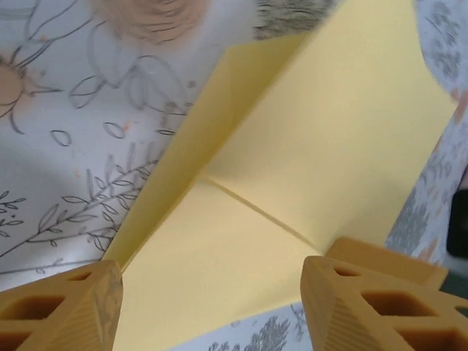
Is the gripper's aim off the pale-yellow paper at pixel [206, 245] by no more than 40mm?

Yes

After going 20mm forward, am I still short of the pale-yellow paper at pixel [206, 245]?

Yes

